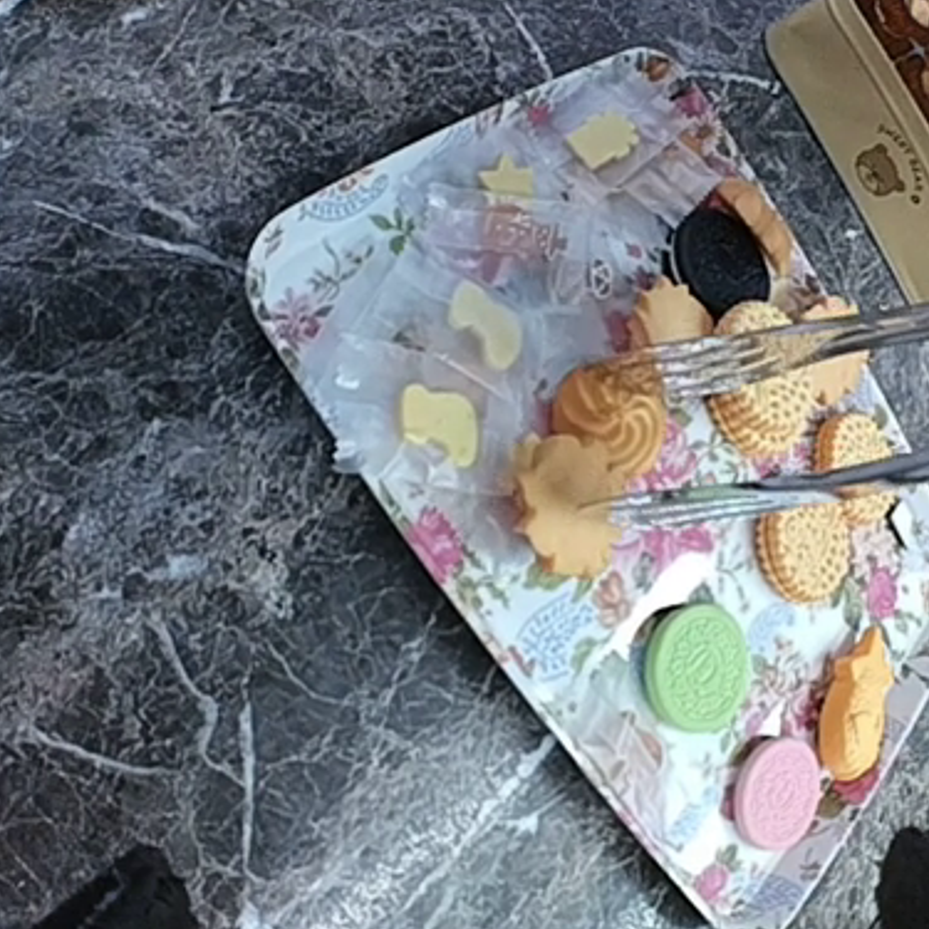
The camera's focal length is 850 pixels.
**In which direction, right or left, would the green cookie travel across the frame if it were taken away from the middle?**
Right.

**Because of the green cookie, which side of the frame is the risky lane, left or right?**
Right.

